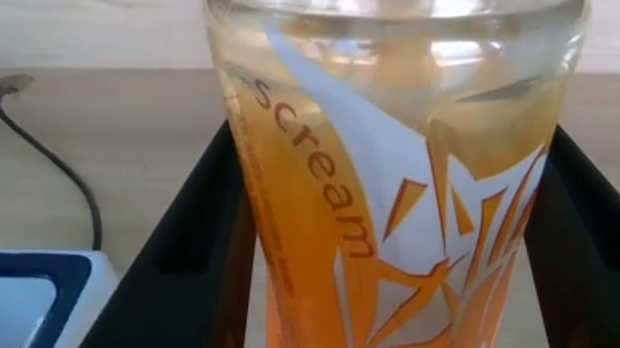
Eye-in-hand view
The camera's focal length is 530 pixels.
Figure out whether pixel 98,117 or pixel 28,185 is nearer the camera.

Pixel 28,185

Is the separation between pixel 80,92 and the camera under 90 centimetres? True or false?

True

Compute the depth of pixel 130,204 in camera coordinates. Give it in centimetres. A rough figure will do.

37 centimetres

camera distance: pixel 116,77 less than pixel 61,326? True or false?

False

How distant is pixel 61,326 from pixel 116,77? Give it in centimetres. A rough figure will do.

36 centimetres

What's the distance from my viewpoint to pixel 132,12? Give it in centimetres. A rough figure will do.

49 centimetres

